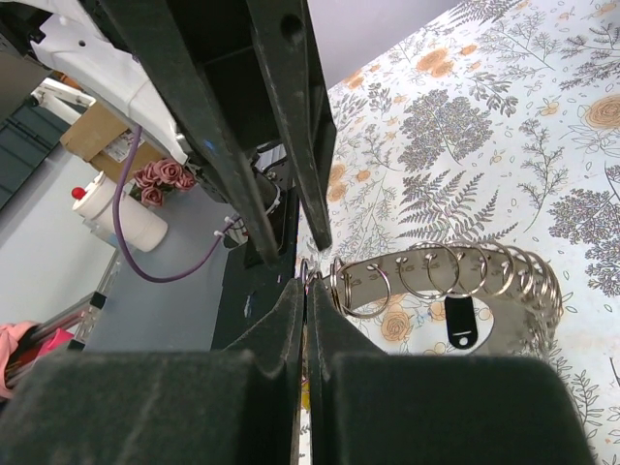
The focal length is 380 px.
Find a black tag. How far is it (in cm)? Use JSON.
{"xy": [459, 309], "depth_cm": 29.2}
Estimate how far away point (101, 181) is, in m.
0.690
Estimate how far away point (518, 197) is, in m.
0.321
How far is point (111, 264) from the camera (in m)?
0.897
